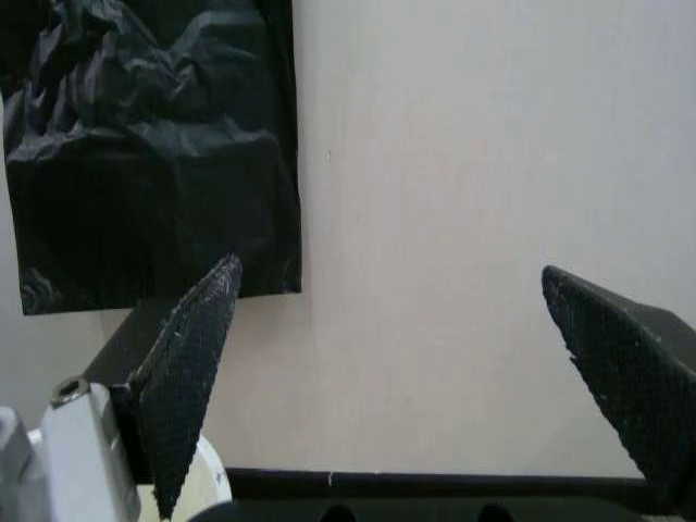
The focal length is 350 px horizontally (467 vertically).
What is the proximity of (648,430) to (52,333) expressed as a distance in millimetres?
694

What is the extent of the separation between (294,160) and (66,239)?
0.271 metres

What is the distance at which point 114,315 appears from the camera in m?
0.530

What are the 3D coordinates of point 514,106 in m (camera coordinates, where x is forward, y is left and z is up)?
(0.449, -0.222, 0.151)

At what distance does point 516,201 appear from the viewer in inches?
18.83

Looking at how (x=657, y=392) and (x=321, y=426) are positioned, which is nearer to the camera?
(x=657, y=392)

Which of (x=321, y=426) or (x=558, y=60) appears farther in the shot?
(x=321, y=426)

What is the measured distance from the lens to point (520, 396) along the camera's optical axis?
1.806ft

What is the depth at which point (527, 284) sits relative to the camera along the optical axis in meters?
0.506

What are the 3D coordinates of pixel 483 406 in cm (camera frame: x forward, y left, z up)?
(55.6, -22.4, -17.2)

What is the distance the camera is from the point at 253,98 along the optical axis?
42.0cm

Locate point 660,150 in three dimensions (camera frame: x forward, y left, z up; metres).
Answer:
(0.458, -0.421, 0.111)

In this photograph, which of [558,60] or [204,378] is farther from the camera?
[558,60]

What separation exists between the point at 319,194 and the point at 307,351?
18.3 cm

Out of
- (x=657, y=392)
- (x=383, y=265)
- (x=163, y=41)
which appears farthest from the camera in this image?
(x=383, y=265)

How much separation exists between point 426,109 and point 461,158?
0.222 ft

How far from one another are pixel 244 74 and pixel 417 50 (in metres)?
0.212

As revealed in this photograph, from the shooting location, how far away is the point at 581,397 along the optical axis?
1.799ft

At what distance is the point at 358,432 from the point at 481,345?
22.0cm

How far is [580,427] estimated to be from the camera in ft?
1.843

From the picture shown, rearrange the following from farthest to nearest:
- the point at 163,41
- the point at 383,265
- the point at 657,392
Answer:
1. the point at 383,265
2. the point at 163,41
3. the point at 657,392

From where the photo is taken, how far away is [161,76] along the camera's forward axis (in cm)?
38.9

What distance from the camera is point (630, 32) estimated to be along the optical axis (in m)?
0.425
